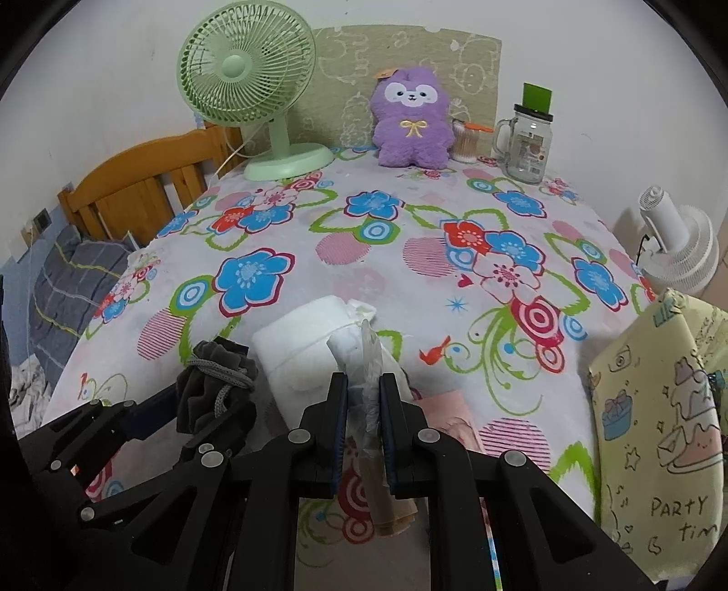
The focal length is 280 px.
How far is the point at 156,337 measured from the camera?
203 mm

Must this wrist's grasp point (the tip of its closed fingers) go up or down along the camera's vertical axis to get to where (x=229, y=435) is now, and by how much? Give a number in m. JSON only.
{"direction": "down", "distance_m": 0.021}

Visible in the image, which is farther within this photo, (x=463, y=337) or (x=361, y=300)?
(x=361, y=300)

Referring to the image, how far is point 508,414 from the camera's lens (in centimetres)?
15.0

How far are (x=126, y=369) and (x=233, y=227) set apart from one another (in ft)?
0.698

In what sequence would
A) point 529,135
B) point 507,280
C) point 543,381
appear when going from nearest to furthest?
point 543,381, point 507,280, point 529,135

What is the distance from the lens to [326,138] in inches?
20.52

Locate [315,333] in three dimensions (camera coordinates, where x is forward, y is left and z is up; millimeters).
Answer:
(167, 28, -13)

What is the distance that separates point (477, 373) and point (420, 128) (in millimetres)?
393

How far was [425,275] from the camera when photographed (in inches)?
9.38

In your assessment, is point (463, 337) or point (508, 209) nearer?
point (463, 337)

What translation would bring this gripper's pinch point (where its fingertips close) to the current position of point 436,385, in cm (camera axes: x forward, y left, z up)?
(3.9, -4.6, -1.0)

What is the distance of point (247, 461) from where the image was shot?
71 mm

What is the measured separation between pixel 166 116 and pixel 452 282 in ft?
2.518

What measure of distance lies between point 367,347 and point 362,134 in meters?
0.550

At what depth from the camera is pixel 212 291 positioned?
0.238 metres

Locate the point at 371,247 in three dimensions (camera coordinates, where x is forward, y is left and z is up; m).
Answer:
(0.269, -0.009, 0.063)

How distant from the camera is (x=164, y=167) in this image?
53.0 centimetres

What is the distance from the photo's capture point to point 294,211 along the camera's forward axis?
329 millimetres

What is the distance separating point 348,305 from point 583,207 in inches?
18.52

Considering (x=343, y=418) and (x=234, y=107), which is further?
(x=234, y=107)

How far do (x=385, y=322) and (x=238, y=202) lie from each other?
1.025 feet

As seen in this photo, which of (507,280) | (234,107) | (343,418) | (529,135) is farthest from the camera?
(529,135)

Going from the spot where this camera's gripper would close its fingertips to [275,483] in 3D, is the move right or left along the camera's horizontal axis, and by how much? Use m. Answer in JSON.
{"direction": "left", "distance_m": 0.023}

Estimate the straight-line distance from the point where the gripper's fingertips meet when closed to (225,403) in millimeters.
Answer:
75

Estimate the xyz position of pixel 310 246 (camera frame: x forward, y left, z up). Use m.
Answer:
(0.274, 0.052, 0.066)

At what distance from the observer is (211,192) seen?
0.413 m
